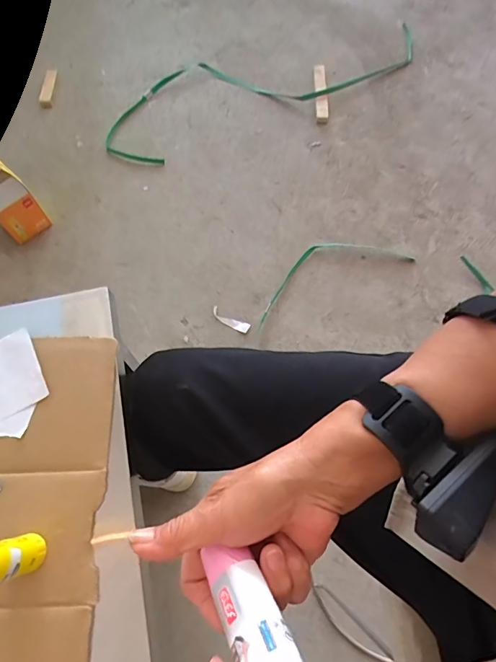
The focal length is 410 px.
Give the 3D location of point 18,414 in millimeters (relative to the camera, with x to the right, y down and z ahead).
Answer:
(-217, 79, 385)

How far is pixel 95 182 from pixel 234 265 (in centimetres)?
45.4

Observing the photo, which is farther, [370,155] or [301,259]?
[370,155]

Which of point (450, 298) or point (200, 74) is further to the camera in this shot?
point (200, 74)

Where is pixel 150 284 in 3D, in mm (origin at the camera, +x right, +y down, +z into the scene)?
(-231, -110, 966)

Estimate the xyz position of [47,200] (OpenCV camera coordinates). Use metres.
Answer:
(-0.514, -0.336, 1.048)

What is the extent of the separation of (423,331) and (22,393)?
2.555ft

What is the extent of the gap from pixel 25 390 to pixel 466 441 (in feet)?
1.228

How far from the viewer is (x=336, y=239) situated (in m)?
0.985

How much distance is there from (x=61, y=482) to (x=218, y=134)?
1.055 m

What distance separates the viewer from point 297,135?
3.697 feet

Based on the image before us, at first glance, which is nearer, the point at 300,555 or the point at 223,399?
the point at 300,555

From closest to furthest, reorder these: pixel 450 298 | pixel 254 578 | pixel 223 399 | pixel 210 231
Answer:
pixel 254 578, pixel 223 399, pixel 450 298, pixel 210 231

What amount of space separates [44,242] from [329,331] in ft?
2.390

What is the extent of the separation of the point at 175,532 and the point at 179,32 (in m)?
1.565

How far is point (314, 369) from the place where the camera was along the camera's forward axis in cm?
37.7

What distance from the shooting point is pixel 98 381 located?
40.3 centimetres

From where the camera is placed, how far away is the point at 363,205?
101.7 cm

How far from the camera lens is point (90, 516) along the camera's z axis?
35.7cm

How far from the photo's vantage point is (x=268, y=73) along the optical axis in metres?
1.263

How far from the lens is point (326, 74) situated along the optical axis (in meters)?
1.232

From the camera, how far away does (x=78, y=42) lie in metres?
1.419

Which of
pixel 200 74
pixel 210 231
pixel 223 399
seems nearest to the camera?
pixel 223 399
